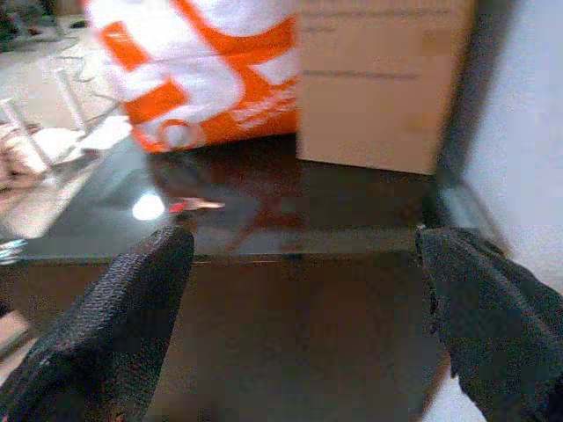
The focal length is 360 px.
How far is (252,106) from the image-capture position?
48.3cm

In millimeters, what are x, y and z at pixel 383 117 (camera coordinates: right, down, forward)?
(118, -103, 410)

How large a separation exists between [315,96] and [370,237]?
7.04 inches

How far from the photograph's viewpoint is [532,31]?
310 millimetres

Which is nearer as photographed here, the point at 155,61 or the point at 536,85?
the point at 536,85

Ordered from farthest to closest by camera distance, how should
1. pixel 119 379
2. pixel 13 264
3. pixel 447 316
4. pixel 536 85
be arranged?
pixel 13 264, pixel 536 85, pixel 447 316, pixel 119 379

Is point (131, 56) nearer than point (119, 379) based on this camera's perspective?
No

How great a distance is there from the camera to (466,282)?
81 millimetres

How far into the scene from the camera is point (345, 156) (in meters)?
0.462

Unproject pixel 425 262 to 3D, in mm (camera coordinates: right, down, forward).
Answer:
(41, 16, 101)

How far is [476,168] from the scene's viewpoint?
414mm

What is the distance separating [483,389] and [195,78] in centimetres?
45.9

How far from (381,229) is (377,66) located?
17.3cm

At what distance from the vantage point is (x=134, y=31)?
1.425ft

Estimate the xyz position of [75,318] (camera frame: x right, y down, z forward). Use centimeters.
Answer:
(-3.5, 1.9, 6.1)

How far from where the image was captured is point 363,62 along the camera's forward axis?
0.378m

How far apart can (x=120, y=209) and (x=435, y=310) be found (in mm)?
427

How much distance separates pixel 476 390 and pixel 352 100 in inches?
14.65

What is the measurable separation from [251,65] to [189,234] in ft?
1.284

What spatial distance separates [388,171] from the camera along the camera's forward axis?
1.500 feet

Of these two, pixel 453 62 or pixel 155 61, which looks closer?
pixel 453 62

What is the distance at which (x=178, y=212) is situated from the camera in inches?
16.97

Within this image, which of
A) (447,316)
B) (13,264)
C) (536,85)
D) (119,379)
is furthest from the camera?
(13,264)
